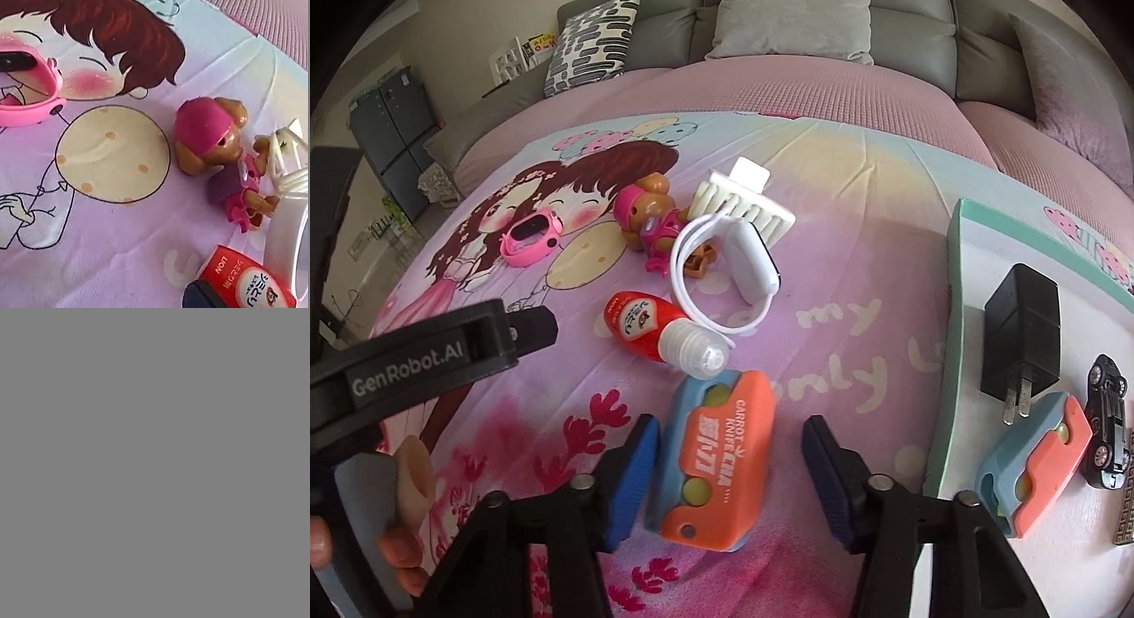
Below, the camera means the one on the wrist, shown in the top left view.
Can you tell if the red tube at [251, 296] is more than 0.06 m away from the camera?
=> Yes.
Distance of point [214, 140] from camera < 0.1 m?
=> No.
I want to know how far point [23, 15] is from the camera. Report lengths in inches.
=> About 7.9 in.
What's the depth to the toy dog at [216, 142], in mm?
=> About 169 mm.
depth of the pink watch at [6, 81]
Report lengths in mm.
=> About 171 mm.
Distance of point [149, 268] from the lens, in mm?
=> About 146 mm.
